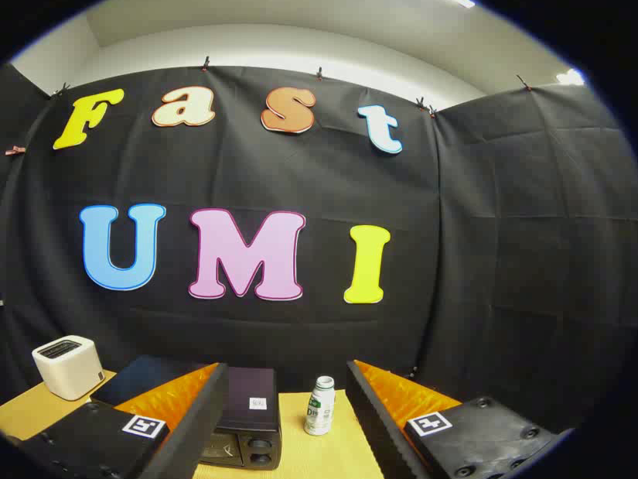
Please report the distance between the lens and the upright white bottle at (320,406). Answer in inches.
16.0

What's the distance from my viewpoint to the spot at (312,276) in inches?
31.3

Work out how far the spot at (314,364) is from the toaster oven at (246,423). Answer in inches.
21.4

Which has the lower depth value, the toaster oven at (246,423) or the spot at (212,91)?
toaster oven at (246,423)

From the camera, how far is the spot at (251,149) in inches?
30.2

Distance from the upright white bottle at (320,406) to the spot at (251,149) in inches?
33.1

